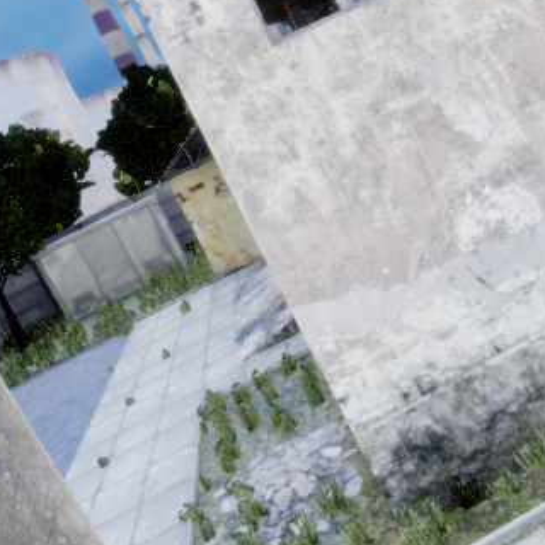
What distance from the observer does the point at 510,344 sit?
6096mm

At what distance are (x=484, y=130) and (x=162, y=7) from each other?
3.49 meters

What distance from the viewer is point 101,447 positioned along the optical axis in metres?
12.6

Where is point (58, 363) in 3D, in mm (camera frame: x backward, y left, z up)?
(-20495, 7364, -2932)

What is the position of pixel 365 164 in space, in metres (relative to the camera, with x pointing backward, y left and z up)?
(-5.44, -0.96, 1.12)

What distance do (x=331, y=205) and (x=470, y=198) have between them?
1.51m

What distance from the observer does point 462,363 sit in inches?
240

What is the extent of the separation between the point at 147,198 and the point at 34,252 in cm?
515

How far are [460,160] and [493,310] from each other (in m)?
1.69

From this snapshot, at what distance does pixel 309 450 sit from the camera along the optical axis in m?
8.72

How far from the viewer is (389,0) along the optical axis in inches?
197

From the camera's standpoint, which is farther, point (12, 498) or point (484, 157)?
point (484, 157)

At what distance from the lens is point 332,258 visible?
5.66m

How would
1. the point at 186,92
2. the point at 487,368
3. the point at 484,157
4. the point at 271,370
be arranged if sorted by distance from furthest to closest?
the point at 271,370
the point at 487,368
the point at 484,157
the point at 186,92

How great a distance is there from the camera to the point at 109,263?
24930 mm

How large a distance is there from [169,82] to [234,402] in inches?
897

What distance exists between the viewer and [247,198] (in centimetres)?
543

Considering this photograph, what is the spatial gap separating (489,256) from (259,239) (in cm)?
249

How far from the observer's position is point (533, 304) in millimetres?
5999

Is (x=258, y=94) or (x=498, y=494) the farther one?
(x=498, y=494)

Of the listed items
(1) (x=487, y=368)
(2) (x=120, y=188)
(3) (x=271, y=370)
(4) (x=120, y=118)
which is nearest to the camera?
(1) (x=487, y=368)

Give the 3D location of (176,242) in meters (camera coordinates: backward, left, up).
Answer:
(-26.46, 4.51, 1.60)

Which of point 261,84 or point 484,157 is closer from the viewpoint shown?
point 261,84
